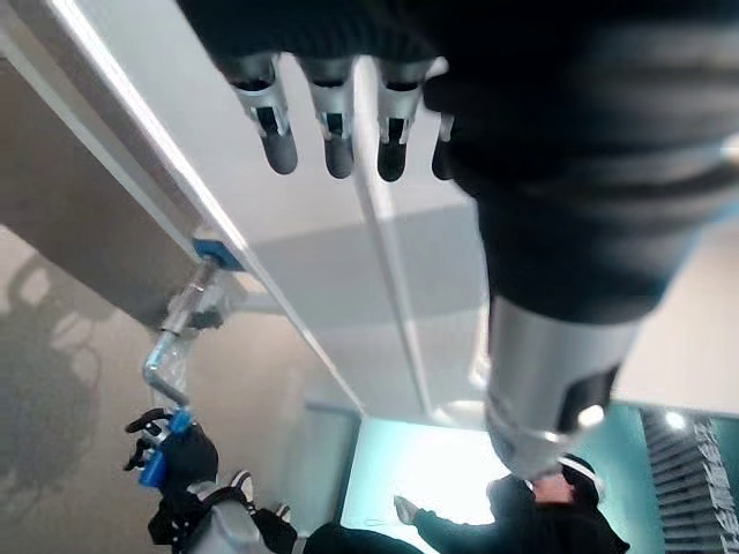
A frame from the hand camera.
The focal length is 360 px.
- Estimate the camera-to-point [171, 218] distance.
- 0.584 m.
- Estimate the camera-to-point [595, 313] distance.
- 0.065 m.
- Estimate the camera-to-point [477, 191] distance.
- 0.061 m.
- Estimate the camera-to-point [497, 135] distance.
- 0.054 m.
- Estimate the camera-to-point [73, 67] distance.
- 0.438 m.
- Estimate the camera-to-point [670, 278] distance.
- 0.061 m.
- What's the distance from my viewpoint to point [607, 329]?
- 0.067 m.
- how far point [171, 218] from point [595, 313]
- 0.650 m.
